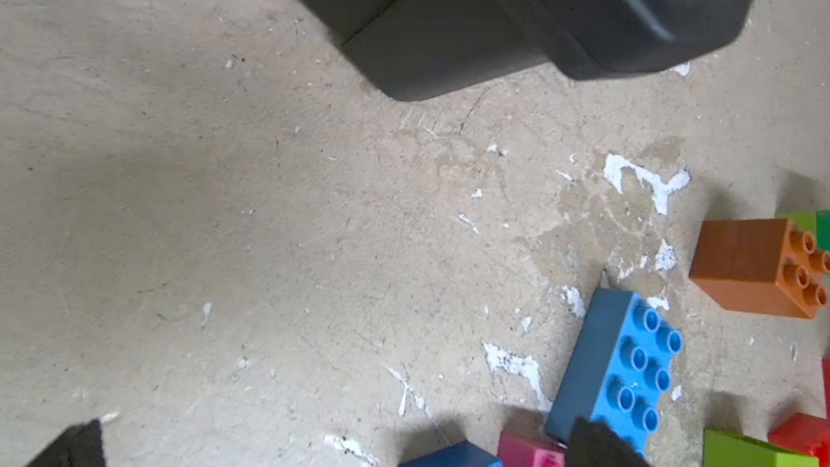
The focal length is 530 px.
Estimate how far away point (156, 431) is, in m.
0.16
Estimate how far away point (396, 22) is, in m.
0.16
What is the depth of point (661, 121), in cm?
27.1
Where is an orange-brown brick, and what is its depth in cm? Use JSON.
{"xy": [759, 268], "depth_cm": 23.8}
